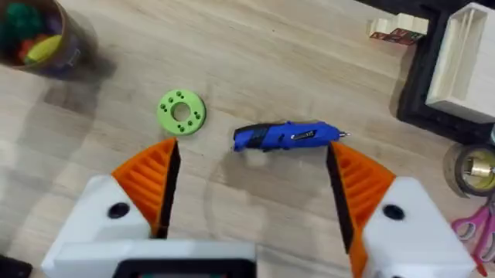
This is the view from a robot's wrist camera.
the green disc how wide
A: 5.7 cm B: 9.0 cm C: 3.6 cm D: 2.2 cm
B: 9.0 cm
How far off is the bucket from whoever took this picture?
A: 49.8 cm B: 15.5 cm C: 22.9 cm D: 33.7 cm
A: 49.8 cm
